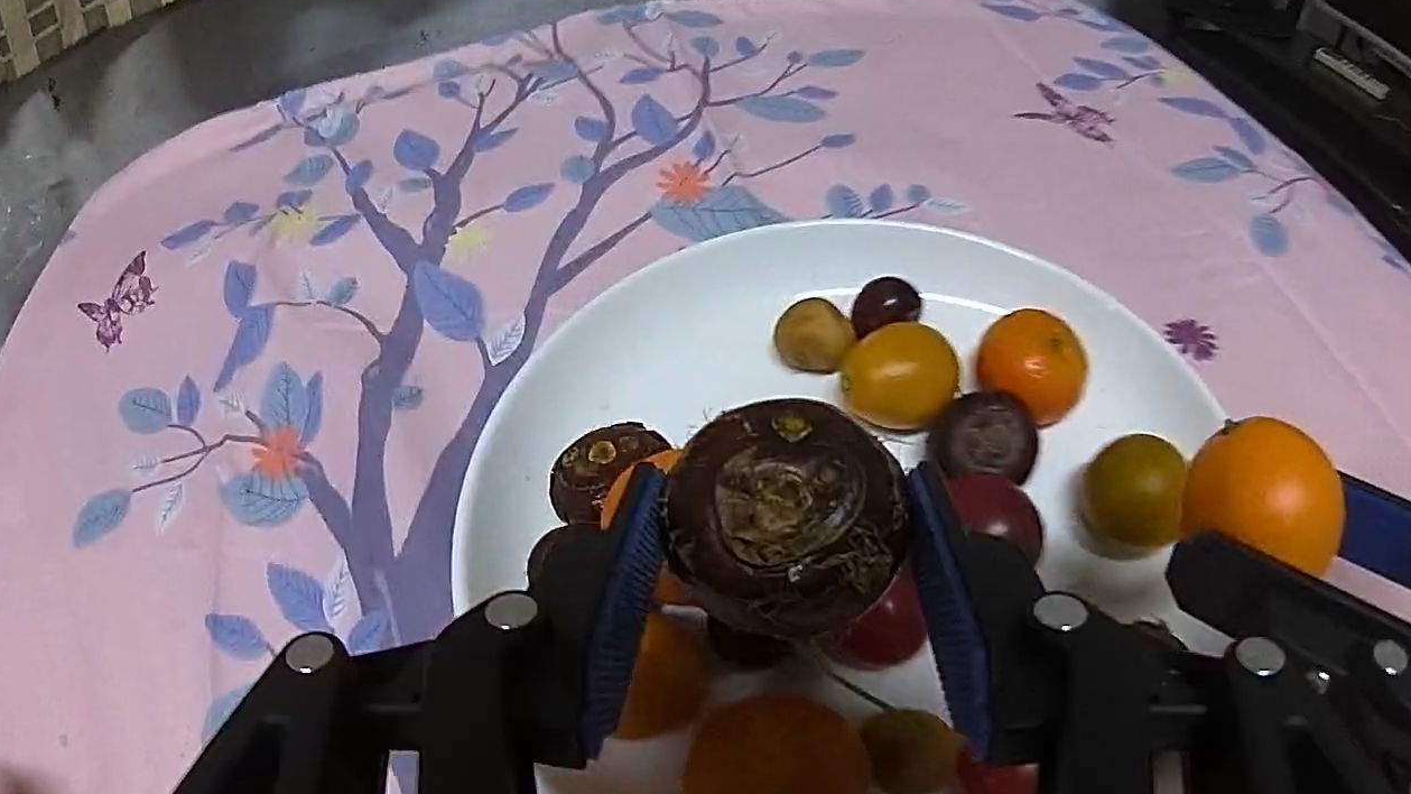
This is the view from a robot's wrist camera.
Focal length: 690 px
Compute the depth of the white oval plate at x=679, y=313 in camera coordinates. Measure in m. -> Approx. 0.257 m
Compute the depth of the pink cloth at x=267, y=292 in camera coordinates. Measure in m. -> Approx. 0.272 m
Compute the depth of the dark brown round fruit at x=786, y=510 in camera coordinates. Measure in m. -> Approx. 0.103 m
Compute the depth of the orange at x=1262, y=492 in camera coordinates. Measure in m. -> Approx. 0.102 m
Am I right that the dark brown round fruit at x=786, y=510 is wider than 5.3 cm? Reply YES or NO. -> NO
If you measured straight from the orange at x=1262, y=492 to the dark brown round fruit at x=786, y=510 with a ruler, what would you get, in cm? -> Approx. 8.8 cm
